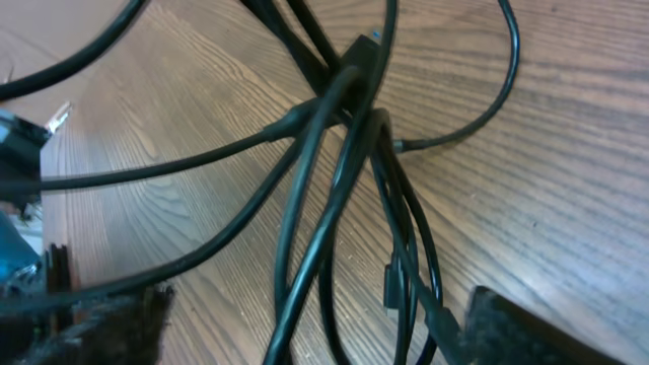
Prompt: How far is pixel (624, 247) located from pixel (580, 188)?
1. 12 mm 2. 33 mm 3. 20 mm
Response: 2

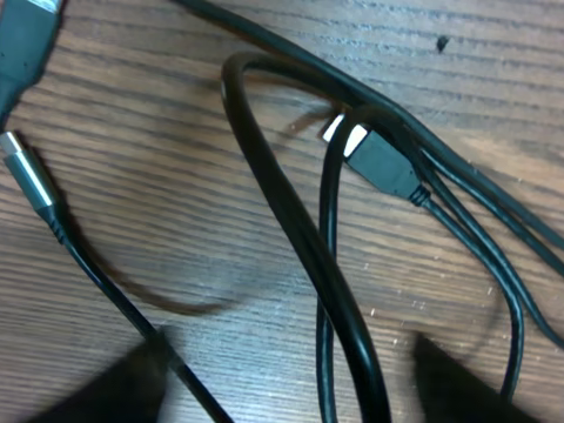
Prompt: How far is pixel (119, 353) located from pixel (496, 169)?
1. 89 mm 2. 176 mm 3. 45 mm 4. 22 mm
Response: 2

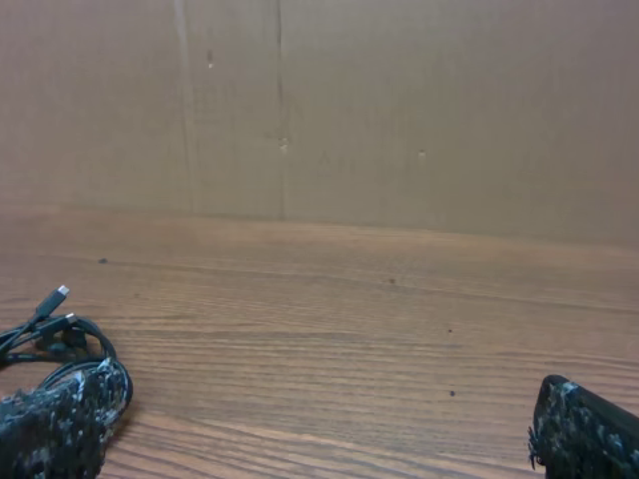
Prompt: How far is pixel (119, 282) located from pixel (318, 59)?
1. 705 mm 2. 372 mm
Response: 2

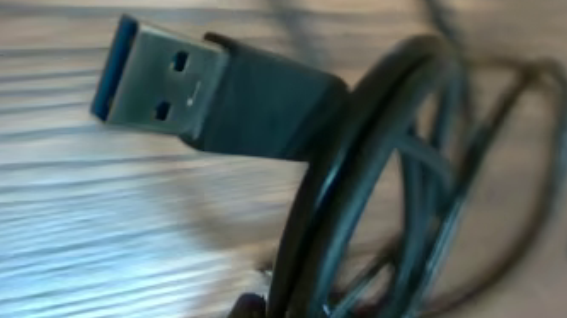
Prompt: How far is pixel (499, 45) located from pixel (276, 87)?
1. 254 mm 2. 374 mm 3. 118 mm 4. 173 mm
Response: 3

